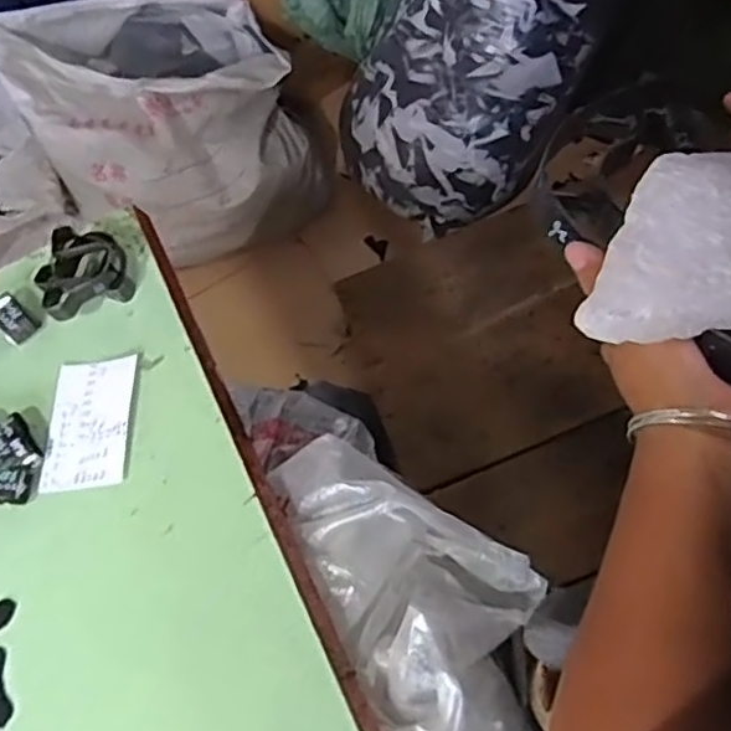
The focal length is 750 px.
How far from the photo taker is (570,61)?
143.0cm

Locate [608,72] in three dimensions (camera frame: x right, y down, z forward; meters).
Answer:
(0.526, -0.636, 1.544)

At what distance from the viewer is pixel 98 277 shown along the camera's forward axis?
93.1cm

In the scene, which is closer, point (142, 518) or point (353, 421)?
point (142, 518)

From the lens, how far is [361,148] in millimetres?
1704

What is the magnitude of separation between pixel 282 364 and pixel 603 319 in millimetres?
1352

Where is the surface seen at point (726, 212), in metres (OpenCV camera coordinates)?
(0.212, -0.091, 0.428)

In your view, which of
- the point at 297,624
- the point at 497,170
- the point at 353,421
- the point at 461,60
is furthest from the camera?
the point at 497,170

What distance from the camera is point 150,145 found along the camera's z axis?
1575 millimetres

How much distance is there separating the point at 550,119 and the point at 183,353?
3.396ft

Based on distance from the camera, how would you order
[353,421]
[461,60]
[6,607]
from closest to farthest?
1. [6,607]
2. [353,421]
3. [461,60]

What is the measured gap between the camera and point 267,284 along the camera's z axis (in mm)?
1739

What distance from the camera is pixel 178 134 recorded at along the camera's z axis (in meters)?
1.59

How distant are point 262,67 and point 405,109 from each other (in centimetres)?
36.5

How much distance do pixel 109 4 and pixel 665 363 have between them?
1.63m

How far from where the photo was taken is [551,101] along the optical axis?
1.51m

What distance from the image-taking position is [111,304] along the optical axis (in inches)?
38.17

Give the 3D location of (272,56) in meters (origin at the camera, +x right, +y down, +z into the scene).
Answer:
(-0.213, -0.713, 1.655)

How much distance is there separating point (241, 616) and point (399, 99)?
1.17 meters

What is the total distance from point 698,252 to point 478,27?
1.16 meters

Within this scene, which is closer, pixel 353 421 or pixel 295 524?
pixel 295 524

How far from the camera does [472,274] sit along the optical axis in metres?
1.57

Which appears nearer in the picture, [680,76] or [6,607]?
[6,607]
